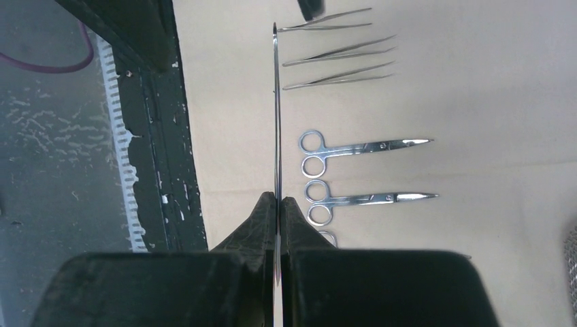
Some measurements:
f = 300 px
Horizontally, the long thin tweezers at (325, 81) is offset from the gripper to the right.
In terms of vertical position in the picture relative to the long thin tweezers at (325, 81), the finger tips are further down.
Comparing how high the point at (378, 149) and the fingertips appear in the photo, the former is higher.
